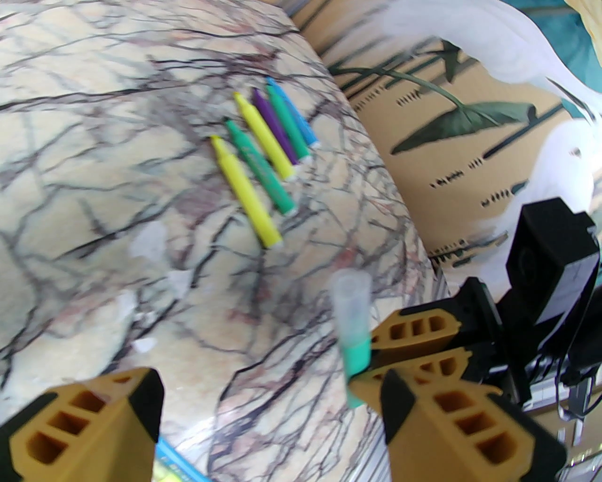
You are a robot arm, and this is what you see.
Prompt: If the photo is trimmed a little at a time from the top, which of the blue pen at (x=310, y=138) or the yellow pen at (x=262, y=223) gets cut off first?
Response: the blue pen

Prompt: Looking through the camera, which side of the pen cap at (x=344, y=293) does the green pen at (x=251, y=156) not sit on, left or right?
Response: right

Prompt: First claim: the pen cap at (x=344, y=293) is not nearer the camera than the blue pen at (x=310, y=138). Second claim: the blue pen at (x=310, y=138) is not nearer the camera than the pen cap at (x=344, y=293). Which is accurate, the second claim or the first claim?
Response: the second claim

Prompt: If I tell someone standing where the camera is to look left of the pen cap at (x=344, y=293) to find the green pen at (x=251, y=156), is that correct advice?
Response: yes

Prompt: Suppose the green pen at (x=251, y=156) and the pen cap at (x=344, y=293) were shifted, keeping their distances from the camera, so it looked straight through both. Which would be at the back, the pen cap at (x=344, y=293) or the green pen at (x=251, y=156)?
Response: the green pen

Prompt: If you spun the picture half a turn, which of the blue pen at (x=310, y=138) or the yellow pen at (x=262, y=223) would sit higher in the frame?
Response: the yellow pen

